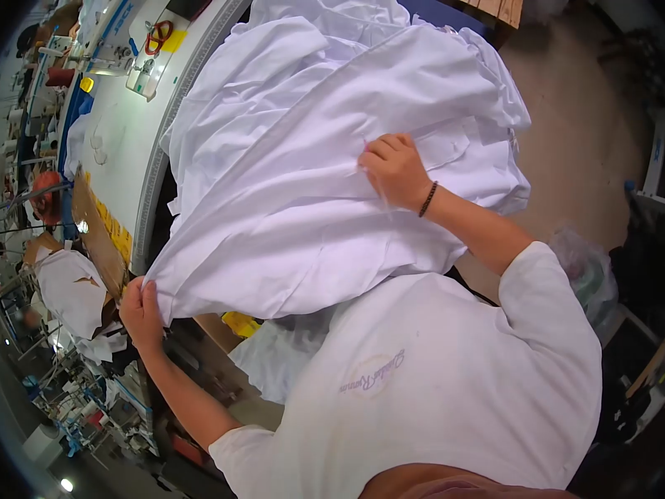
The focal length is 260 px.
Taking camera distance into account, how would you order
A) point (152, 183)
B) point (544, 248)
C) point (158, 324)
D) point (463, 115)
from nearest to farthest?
point (544, 248), point (158, 324), point (463, 115), point (152, 183)

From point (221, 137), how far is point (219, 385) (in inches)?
82.12

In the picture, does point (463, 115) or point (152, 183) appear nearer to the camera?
point (463, 115)

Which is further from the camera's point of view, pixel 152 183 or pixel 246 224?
pixel 152 183

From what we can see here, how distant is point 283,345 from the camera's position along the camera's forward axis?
32.13 inches

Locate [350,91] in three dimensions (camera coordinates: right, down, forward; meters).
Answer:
(0.024, -0.231, 0.322)

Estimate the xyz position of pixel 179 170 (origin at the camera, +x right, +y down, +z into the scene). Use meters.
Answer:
(-0.310, -0.157, 0.432)

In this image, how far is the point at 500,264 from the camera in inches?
11.61

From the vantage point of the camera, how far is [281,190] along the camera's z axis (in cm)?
32.1

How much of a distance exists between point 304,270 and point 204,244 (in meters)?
0.139

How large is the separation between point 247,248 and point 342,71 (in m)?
0.286

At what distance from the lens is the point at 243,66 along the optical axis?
33.3 cm

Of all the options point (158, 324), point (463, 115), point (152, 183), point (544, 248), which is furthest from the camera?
point (152, 183)

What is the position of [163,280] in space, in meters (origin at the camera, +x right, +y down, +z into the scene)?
(-0.230, 0.042, 0.291)

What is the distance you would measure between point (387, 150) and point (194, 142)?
35.2 cm

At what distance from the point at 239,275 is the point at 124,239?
0.580 m

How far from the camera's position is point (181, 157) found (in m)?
0.414

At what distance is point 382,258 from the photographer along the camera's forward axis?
0.351 metres

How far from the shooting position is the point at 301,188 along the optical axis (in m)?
0.329

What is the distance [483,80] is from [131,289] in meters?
0.606

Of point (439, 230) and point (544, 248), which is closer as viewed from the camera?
point (544, 248)

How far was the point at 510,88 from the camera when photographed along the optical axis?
313mm

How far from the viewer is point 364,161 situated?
0.316 meters
